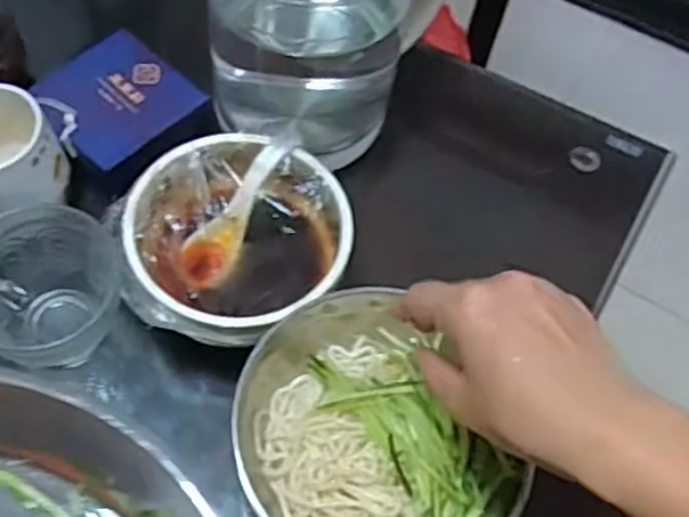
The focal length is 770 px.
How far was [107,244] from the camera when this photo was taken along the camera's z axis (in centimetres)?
51.2

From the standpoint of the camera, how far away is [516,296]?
36.0cm

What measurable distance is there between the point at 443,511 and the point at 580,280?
0.976 feet

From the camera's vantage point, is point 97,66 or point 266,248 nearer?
point 266,248

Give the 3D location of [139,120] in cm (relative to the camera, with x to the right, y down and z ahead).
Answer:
(-16.4, -11.1, 60.7)

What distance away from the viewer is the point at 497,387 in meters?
0.353

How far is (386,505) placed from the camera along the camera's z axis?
18.04 inches

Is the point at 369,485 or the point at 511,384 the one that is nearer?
the point at 511,384

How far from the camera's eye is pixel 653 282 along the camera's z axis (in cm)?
223.2

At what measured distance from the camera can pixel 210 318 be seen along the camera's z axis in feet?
1.602

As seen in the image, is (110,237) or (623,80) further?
(623,80)

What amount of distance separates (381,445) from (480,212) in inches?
12.29

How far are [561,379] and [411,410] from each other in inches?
5.75

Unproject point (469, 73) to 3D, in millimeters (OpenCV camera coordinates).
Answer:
(107, -162, 700)

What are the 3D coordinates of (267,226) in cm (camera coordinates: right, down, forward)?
(-5.5, -2.3, 54.7)

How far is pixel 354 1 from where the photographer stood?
58.4 centimetres

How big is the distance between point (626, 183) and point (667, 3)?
155.3 cm

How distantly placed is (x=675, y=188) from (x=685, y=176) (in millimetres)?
42

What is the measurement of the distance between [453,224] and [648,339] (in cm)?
98.0

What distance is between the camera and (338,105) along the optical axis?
64.0 cm

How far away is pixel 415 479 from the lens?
0.459m

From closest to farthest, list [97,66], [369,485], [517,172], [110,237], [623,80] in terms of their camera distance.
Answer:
[369,485] → [110,237] → [97,66] → [517,172] → [623,80]

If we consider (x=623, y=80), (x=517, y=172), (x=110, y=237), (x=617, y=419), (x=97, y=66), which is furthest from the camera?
(x=623, y=80)
